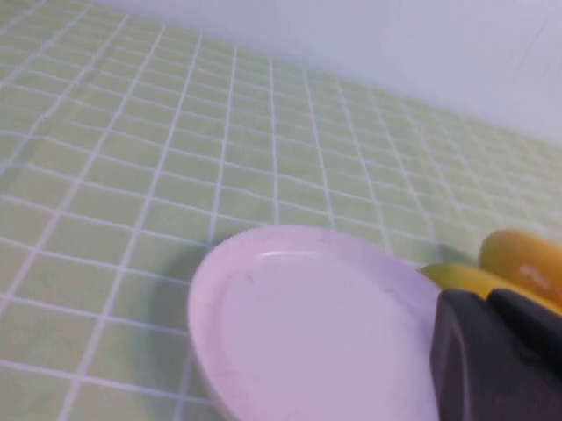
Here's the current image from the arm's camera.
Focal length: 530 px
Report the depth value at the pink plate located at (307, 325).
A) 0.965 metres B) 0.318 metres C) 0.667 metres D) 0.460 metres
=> B
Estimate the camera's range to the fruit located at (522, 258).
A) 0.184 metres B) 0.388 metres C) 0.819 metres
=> B
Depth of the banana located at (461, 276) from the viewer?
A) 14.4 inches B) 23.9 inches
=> A
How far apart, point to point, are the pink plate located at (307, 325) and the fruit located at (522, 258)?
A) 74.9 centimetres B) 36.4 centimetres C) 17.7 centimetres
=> C
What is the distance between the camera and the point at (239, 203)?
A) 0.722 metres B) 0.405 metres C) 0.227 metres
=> B
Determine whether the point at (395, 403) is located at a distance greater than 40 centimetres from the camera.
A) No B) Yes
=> A
